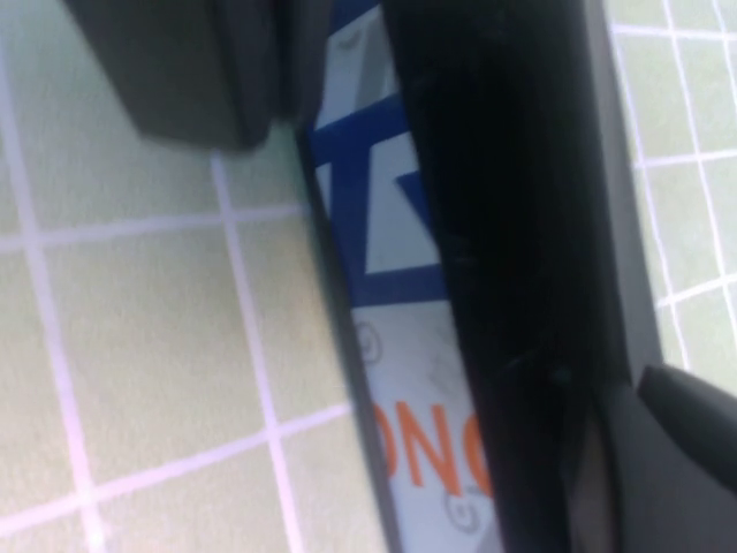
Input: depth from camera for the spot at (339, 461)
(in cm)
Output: 16.3 cm.
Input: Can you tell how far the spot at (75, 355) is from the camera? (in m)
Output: 0.133 m.
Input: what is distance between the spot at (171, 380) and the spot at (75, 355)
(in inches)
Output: 0.7 in.
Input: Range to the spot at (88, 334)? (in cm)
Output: 13.5 cm.
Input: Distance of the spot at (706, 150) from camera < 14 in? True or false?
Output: True.
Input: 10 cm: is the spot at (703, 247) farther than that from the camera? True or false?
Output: True.
